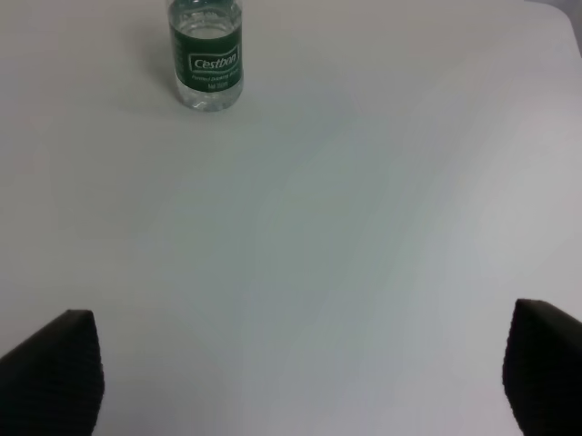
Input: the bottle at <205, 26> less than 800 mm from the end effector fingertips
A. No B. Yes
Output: B. Yes
